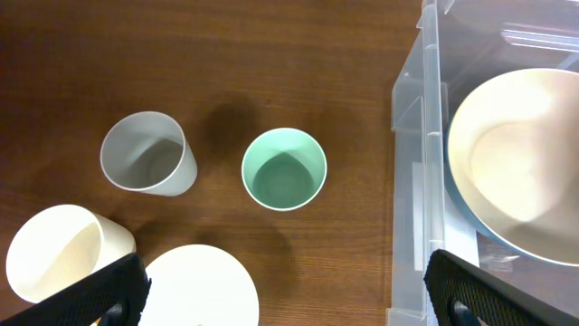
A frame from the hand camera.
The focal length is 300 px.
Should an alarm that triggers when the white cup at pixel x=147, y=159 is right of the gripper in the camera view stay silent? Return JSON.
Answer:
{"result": "yes"}
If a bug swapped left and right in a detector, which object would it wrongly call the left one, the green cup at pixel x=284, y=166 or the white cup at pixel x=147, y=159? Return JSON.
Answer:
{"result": "the green cup"}
